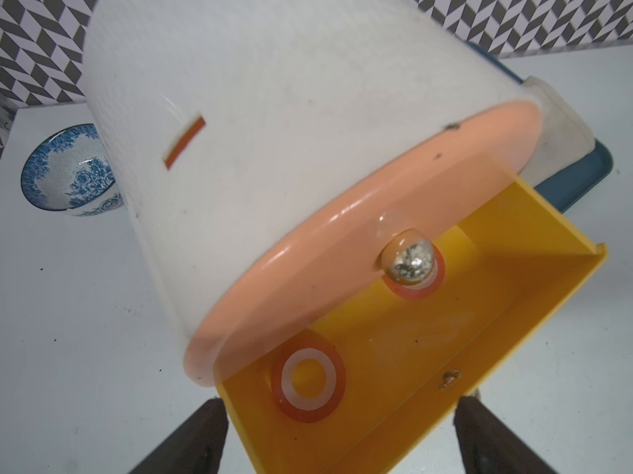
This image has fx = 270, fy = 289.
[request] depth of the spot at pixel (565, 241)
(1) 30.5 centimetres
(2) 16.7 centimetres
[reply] 2
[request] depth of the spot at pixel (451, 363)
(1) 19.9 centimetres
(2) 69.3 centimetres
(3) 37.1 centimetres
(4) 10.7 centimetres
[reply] 1
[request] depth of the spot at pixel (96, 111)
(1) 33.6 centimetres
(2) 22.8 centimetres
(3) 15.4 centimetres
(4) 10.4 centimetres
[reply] 3
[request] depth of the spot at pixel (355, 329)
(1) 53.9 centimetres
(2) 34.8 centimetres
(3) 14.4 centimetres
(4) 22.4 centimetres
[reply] 4
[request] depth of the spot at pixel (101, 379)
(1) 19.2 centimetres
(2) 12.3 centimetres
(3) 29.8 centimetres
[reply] 3
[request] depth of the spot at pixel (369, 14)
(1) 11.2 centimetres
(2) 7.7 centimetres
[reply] 1
